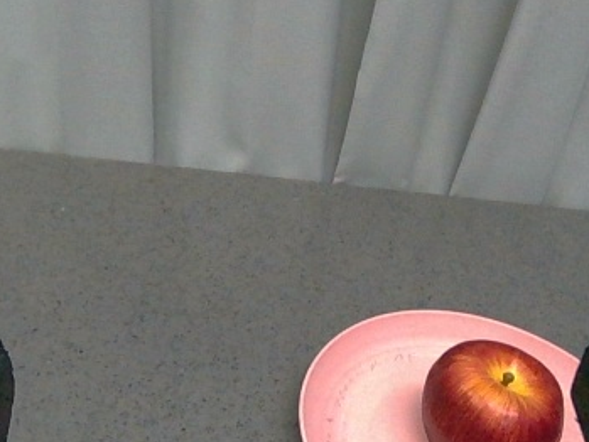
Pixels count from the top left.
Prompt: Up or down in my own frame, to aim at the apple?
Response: down

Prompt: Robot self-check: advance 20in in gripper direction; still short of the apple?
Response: no

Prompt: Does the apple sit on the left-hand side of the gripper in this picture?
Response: no

